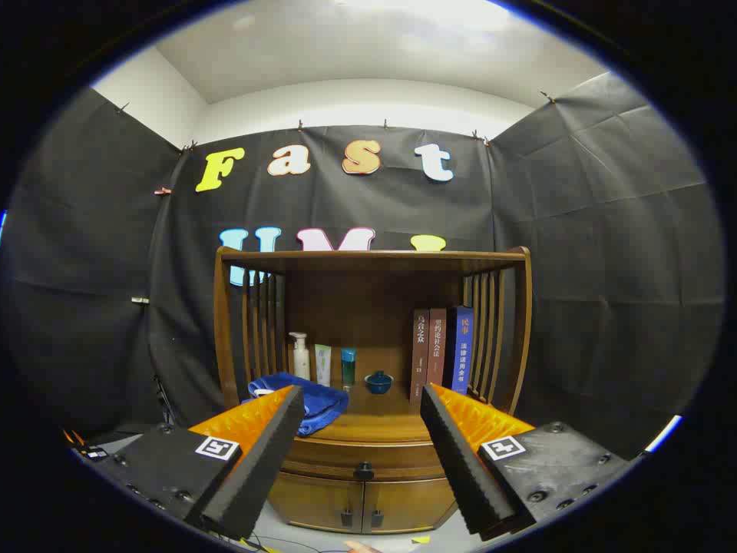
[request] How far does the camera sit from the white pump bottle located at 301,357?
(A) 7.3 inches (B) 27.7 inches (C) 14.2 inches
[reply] (B) 27.7 inches
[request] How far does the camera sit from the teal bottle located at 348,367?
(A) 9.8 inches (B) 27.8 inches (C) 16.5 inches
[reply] (B) 27.8 inches
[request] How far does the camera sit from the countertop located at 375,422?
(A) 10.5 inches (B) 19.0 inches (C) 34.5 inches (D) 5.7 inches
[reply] (B) 19.0 inches
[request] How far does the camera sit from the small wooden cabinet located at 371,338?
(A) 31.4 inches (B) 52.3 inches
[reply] (A) 31.4 inches
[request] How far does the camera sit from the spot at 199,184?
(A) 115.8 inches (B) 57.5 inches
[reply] (B) 57.5 inches
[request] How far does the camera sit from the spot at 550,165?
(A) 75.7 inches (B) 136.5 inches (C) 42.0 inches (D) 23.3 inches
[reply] (C) 42.0 inches
